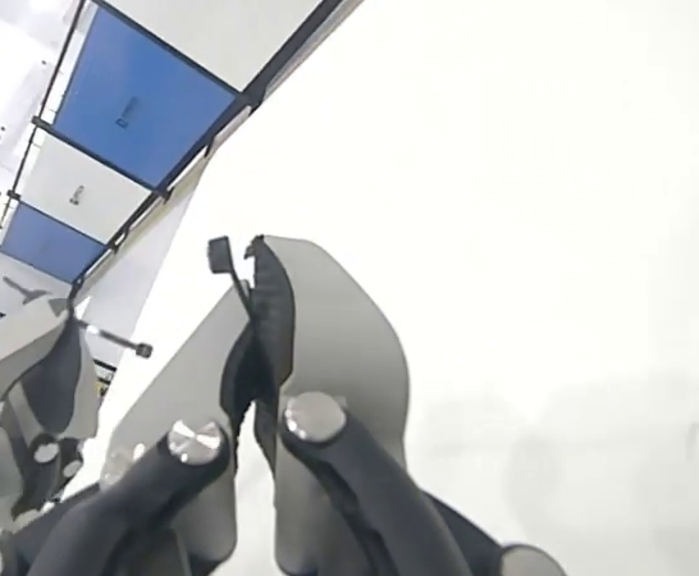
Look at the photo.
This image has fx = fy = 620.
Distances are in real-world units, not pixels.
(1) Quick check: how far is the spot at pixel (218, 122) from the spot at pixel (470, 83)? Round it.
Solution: 11 ft.
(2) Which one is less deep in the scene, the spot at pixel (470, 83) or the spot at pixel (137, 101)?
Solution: The spot at pixel (470, 83).
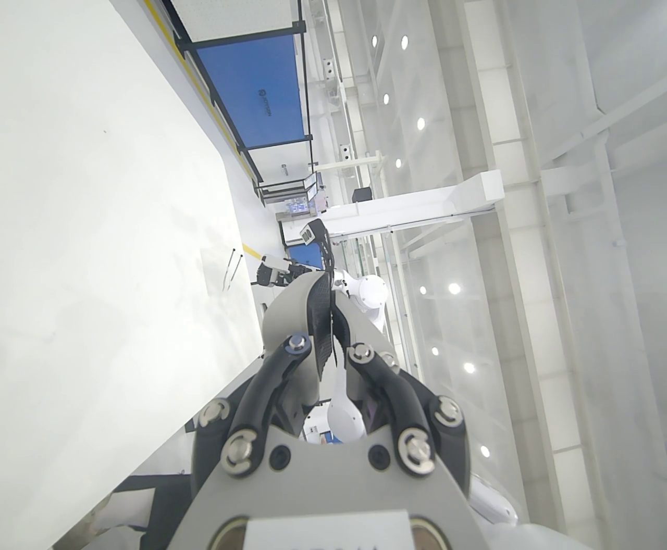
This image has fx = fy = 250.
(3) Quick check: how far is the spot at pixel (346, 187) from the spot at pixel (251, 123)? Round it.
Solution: 8 ft.
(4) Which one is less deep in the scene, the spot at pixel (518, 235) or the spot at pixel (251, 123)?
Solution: The spot at pixel (518, 235).
